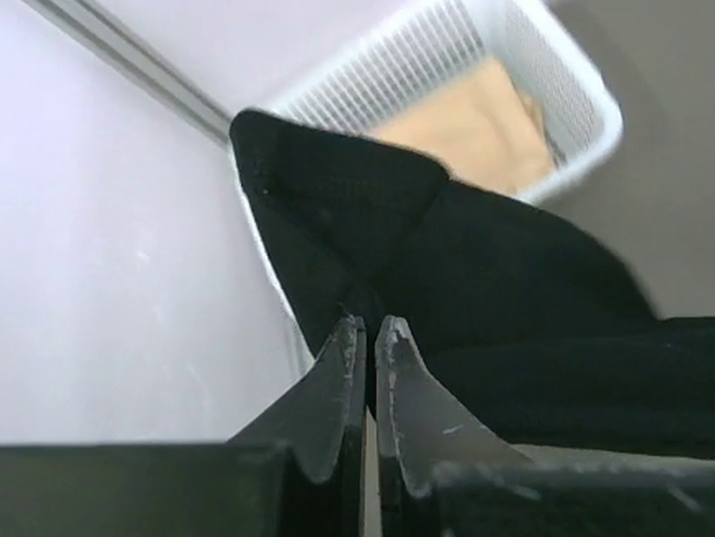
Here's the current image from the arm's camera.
Query: From the camera's point of view, is the surface at (694, 151) or the surface at (428, 55) farther away? Tell me briefly.
Result: The surface at (428, 55), it's more distant.
Query: What depth does the camera see the surface at (123, 55) at? Tell me briefly.
Result: Somewhere near 648mm.
Query: I'm checking: the surface at (182, 286) further than 1000mm from the camera? True or false?
Result: False
Query: Tell me the distance from the camera to the surface at (101, 144). Tell me briefly.
Result: 598mm or so.
Query: How far away does the surface at (666, 194) sit from the point where this was shot? Tell me briefly.
Result: Estimated at 598mm.
